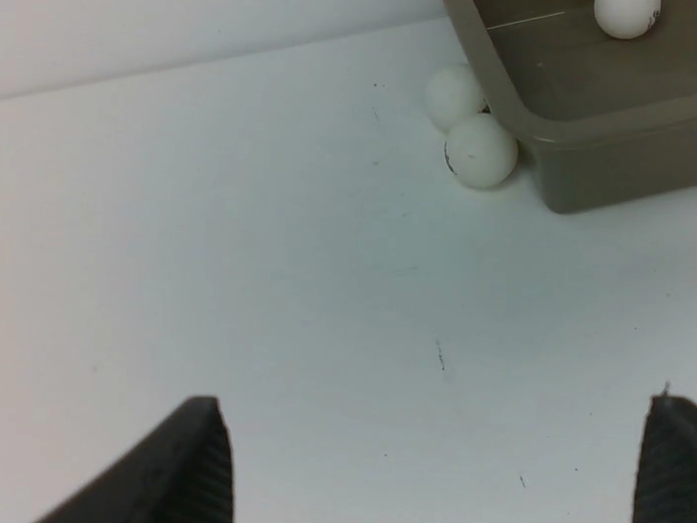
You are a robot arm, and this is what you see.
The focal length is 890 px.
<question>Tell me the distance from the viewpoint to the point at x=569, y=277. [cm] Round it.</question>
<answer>Somewhere near 44 centimeters.</answer>
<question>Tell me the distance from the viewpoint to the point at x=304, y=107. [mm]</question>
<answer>Depth: 541 millimeters.</answer>
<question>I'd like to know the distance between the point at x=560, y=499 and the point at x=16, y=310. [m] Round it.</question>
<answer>approx 0.28 meters</answer>
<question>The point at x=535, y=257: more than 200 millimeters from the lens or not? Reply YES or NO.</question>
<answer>YES.</answer>
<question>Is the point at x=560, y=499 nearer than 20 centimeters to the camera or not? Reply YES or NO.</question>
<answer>NO.</answer>
